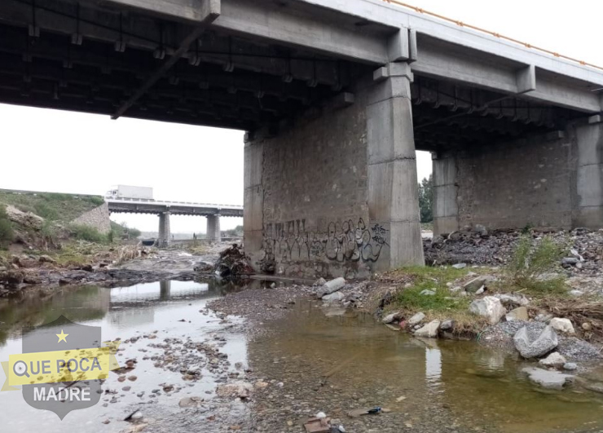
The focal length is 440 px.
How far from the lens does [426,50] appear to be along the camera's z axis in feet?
45.0

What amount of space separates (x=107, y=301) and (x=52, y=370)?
23.8 feet

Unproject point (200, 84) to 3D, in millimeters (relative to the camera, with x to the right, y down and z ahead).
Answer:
(-3084, -4046, 13445)

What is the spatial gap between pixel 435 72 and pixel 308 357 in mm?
11131

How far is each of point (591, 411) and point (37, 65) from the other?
582 inches

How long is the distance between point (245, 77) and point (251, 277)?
838cm

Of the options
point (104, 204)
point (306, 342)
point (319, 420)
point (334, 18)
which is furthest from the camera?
point (104, 204)

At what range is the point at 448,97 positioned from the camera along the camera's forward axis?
53.3ft

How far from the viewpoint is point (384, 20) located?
40.0 ft

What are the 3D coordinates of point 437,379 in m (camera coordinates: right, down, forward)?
(1.46, 1.74, 4.69)

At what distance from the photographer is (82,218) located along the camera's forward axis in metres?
51.5

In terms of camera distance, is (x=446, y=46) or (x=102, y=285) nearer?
(x=446, y=46)

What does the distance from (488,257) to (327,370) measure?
1193 cm

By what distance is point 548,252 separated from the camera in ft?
23.9

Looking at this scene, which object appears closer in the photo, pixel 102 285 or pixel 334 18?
pixel 334 18

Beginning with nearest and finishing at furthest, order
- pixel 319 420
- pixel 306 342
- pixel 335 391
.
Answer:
pixel 319 420 → pixel 335 391 → pixel 306 342

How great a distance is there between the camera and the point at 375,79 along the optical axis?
509 inches

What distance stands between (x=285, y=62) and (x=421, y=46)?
4.29 meters

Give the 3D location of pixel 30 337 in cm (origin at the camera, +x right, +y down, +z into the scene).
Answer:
(-442, 197, 716)

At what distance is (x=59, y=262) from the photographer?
21500 mm

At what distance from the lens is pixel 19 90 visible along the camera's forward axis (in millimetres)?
14227

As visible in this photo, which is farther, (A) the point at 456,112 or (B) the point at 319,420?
(A) the point at 456,112

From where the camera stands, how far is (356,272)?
1347cm
